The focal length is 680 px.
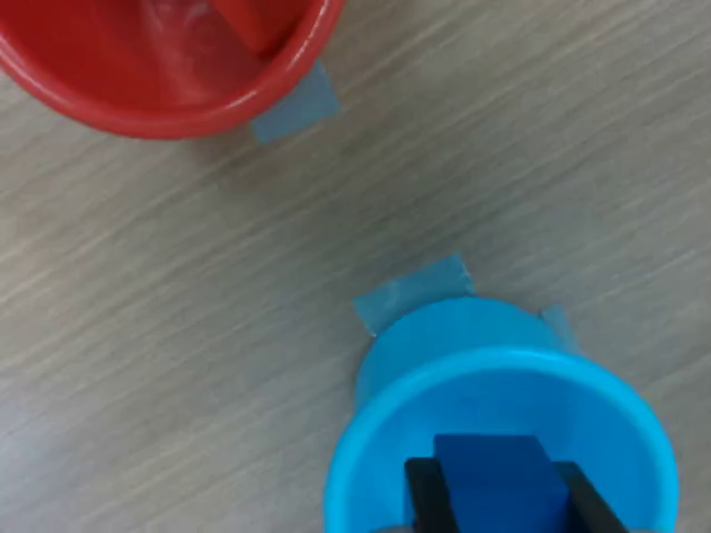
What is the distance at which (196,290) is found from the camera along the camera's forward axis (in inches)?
10.00

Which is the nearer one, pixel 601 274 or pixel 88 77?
pixel 88 77

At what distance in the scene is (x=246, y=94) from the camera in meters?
0.16

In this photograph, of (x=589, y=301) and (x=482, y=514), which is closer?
(x=482, y=514)

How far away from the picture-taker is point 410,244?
0.25 metres

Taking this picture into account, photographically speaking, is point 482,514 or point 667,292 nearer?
point 482,514

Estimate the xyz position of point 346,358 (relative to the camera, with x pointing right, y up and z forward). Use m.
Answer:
(-0.003, -0.035, 0.261)

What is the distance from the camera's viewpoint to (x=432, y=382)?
0.598 ft

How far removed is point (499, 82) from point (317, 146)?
0.07 meters

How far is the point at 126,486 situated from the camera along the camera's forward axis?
0.910ft

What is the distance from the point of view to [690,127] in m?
0.24

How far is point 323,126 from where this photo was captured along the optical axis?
0.778 ft

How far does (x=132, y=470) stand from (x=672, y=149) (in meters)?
0.24

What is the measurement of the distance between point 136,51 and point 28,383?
0.14m

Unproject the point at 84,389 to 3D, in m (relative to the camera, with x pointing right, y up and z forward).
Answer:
(-0.104, -0.047, 0.266)

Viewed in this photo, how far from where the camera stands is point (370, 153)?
240 mm

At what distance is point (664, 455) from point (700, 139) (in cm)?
11.3

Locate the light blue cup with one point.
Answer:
(378,445)
